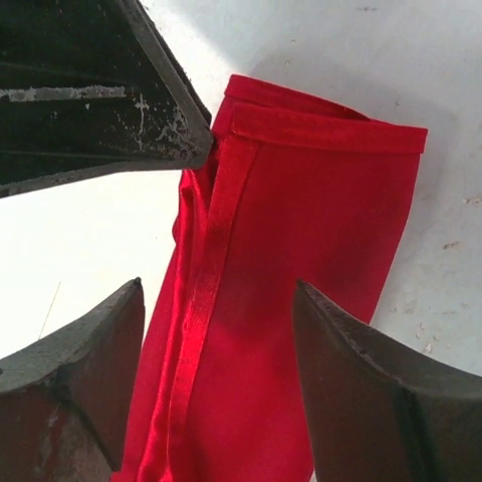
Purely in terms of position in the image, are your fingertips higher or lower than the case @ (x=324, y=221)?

lower

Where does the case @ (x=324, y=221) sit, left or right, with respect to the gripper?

right

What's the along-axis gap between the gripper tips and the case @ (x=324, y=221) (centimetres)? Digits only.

2.0

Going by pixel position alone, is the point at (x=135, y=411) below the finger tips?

yes

